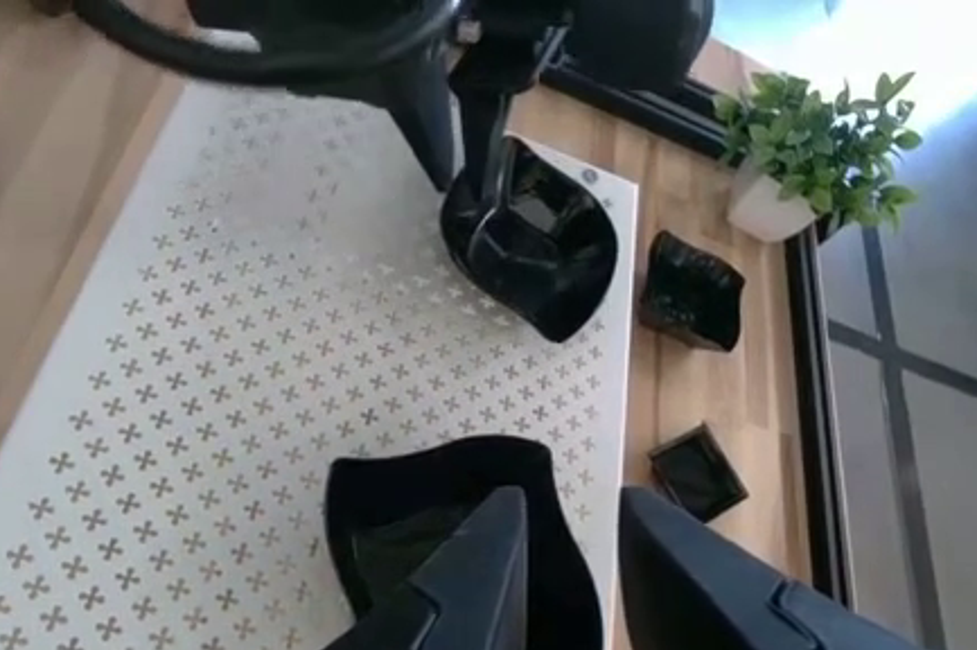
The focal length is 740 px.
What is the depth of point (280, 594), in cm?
25.3
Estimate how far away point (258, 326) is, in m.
0.291
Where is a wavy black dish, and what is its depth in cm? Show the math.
Location: (529, 244)
Endpoints: (459, 184), (606, 292)
Size in the image = √((606 - 459)² + (292 - 184)²) = 182 px
Actual size ≈ 8.2 cm
Distance from the camera = focal length · actual size / size in the image = 740 · 8.2 / 182 = 33.3 cm
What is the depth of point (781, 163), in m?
0.597
